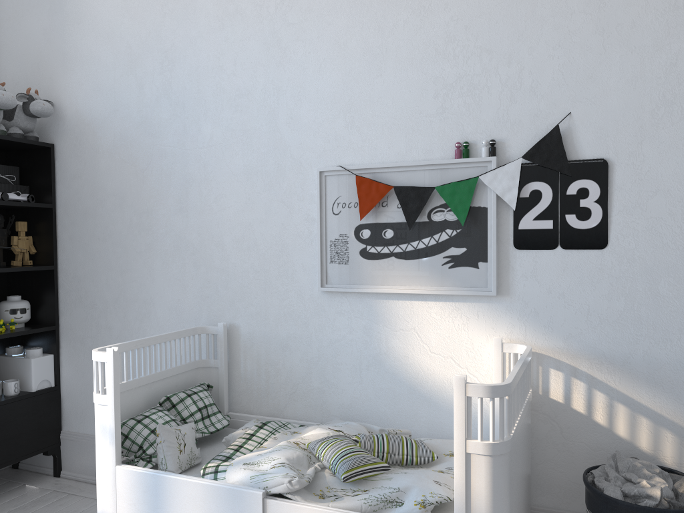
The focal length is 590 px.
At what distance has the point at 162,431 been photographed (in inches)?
79.1

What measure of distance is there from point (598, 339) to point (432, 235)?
0.67 metres

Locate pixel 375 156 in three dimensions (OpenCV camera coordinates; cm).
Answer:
(13, -41, 229)

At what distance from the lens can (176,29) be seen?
2.64 m

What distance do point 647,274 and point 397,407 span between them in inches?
39.8

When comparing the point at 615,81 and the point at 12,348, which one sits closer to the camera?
the point at 615,81

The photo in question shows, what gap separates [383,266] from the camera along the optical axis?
7.45ft

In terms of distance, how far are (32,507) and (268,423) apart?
129cm

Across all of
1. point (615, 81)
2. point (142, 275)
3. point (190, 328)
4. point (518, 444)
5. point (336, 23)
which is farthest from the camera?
point (142, 275)

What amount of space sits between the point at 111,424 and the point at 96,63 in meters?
1.76

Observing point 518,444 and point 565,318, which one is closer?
point 518,444

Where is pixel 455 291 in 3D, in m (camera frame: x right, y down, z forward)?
(0.41, 0.11, 2.16)

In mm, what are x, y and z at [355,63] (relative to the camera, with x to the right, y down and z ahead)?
(51, -772, 2313)

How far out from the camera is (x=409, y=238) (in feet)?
7.30

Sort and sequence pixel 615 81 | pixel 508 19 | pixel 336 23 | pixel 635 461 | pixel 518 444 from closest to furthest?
1. pixel 518 444
2. pixel 635 461
3. pixel 615 81
4. pixel 508 19
5. pixel 336 23

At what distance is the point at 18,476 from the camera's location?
3002mm

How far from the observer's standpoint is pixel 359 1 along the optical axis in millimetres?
2298

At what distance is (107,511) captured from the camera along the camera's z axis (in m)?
2.00

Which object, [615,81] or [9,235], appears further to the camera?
[9,235]

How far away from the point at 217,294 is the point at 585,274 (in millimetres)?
1501

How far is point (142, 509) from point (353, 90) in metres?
1.68

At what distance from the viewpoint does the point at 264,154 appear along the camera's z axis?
2.49 m

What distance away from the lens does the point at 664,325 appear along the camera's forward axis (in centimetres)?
192
